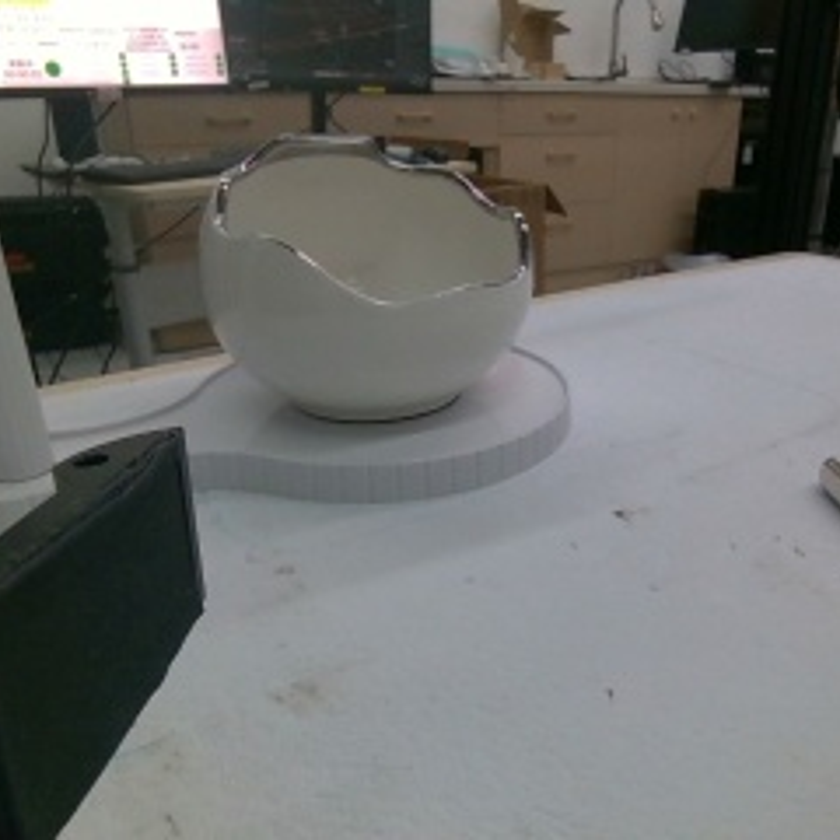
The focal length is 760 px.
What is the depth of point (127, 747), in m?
0.17
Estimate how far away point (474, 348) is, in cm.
29.2
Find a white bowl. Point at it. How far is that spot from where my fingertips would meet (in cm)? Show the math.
Where the fingertips would meet: at (548, 470), depth ≈ 11.4 cm
White bowl: at (376, 274), depth ≈ 35.9 cm
Forward = object depth − fingertip depth = 35.9 − 11.4 = 24.5 cm
Right of the fingertips ≈ -6.0 cm
Down from the fingertips ≈ -7.6 cm
Total distance = √(forward² + right² + down²) = √(24.5² + (-6.0)² + (-7.6)²) = 26.3 cm
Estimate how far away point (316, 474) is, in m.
0.28
